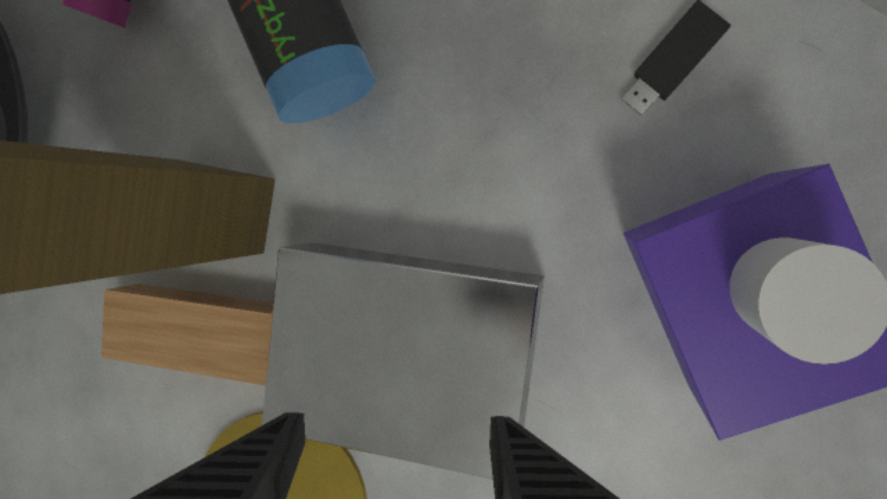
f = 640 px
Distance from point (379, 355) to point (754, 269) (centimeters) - 16.3 centimeters
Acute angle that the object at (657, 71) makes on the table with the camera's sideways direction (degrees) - 49 deg
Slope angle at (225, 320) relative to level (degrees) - 0 deg
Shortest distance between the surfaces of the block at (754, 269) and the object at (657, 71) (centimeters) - 4.7 centimeters
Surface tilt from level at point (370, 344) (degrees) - 0 deg
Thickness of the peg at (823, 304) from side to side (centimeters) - 3.5 centimeters
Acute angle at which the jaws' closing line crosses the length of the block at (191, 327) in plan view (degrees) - 4 deg
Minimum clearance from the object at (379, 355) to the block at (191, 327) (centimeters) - 0.6 centimeters
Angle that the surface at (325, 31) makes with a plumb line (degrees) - 45 deg
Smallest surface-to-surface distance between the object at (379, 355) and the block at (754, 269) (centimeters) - 4.2 centimeters
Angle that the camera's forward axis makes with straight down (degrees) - 13 deg
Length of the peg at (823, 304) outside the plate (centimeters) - 4.0 centimeters
